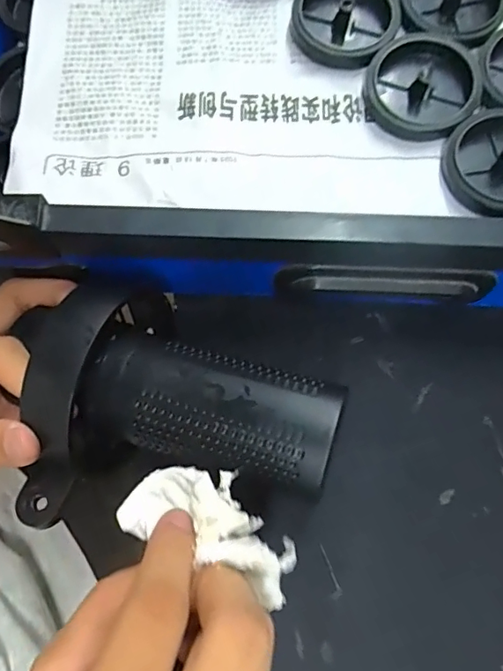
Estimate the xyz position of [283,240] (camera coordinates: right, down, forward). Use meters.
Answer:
(0.013, -0.040, 0.221)

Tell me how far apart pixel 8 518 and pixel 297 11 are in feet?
1.25

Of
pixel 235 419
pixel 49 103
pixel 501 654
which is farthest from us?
pixel 49 103

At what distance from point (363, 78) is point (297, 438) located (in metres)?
0.18

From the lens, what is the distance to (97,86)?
268 mm

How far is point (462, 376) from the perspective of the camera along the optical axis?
281 mm

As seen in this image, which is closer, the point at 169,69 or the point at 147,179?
the point at 147,179

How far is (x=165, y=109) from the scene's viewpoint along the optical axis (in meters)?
0.26

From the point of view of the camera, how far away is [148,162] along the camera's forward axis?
0.820 ft

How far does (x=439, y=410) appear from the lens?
275mm

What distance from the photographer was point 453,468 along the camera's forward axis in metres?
0.27

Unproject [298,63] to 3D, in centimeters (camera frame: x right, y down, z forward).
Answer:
(2.4, -13.9, 27.1)

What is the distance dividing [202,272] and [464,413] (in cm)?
15.5

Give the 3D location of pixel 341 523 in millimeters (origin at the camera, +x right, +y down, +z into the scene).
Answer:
(44, 93, 257)

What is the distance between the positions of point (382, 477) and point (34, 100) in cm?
26.3

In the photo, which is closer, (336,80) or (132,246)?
(132,246)

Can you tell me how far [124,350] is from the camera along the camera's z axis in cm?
23.8

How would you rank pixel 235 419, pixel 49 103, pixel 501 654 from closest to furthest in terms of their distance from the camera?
pixel 235 419 < pixel 501 654 < pixel 49 103

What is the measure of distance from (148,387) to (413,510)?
0.480 ft

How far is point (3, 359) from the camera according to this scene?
8.86 inches

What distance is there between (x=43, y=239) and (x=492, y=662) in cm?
28.1

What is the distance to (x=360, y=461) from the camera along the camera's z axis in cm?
26.3

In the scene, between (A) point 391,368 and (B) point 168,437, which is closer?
(B) point 168,437
